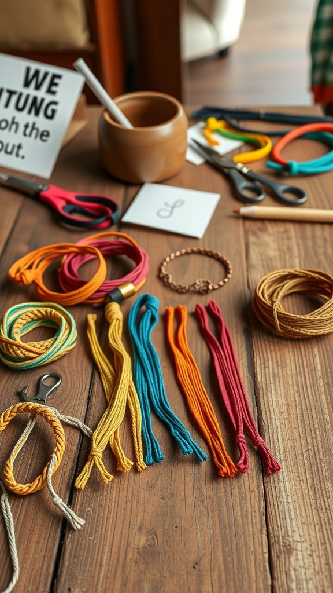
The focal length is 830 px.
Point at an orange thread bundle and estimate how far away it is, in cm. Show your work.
Location: (197, 391)
Opposite edges: (167, 307), (226, 475)
Apparent size = √((226 - 167)² + (475 - 307)²) = 178 px
Real size ≈ 15.4 cm
Depth = focal length · real size / apparent size = 830 · 15.4 / 178 = 71.8 cm
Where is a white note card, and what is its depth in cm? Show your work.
Location: (173, 209)
Opposite edges: (129, 207), (213, 212)
Apparent size = √((213 - 129)² + (212 - 207)²) = 84 px
Real size ≈ 9.2 cm
Depth = focal length · real size / apparent size = 830 · 9.2 / 84 = 90.9 cm
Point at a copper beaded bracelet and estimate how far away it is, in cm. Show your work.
Location: (200, 281)
Opposite edges: (159, 273), (232, 270)
Apparent size = √((232 - 159)² + (273 - 270)²) = 73 px
Real size ≈ 7.2 cm
Depth = focal length · real size / apparent size = 830 · 7.2 / 73 = 81.9 cm
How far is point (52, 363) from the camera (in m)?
0.76
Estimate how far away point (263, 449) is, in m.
0.68
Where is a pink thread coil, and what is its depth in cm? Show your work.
Location: (106, 251)
Opposite edges: (58, 275), (146, 253)
Apparent size = √((146 - 58)² + (275 - 253)²) = 91 px
Real size ≈ 9.0 cm
Depth = focal length · real size / apparent size = 830 · 9.0 / 91 = 82.1 cm
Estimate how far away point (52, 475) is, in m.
0.68
